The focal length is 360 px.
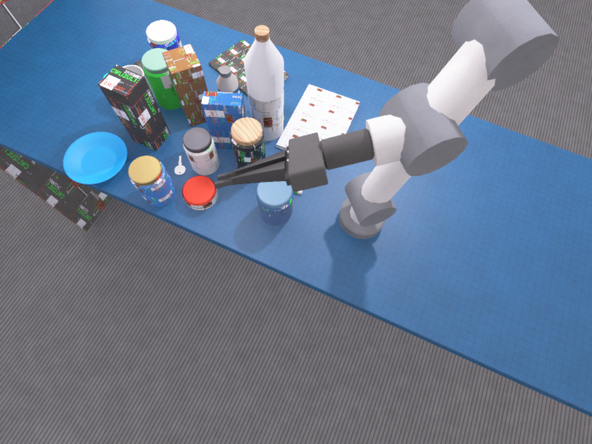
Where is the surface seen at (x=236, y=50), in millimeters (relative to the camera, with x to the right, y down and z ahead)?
(-183, -527, 1114)

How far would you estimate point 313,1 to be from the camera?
2529 mm

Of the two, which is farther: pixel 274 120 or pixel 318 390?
pixel 318 390

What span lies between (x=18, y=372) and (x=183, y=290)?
2.454 ft

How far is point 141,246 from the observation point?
1785 millimetres

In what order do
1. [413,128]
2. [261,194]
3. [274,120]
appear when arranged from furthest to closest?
1. [274,120]
2. [261,194]
3. [413,128]

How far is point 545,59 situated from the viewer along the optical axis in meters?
0.453

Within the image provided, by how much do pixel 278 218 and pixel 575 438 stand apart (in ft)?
5.404

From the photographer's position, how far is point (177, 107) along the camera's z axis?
102.5cm

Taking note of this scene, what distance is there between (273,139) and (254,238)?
294 mm

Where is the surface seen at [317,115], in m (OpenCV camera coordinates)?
(0.062, -0.303, 1.026)

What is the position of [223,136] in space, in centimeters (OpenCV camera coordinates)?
(-18.6, -22.0, 93.3)

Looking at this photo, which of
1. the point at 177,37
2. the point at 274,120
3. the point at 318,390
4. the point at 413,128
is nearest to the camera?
the point at 413,128

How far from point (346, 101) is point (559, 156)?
2.011ft

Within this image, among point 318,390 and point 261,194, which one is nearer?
point 261,194

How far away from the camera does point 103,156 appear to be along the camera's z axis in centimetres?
95.9

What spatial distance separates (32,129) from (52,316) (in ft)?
3.332

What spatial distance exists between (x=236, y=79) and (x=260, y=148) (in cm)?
24.1

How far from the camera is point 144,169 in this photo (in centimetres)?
81.6

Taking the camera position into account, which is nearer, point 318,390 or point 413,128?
point 413,128

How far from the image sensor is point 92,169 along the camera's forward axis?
3.092 ft

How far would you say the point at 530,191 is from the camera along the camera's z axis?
963 millimetres

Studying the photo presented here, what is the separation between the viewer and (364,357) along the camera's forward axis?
5.288ft
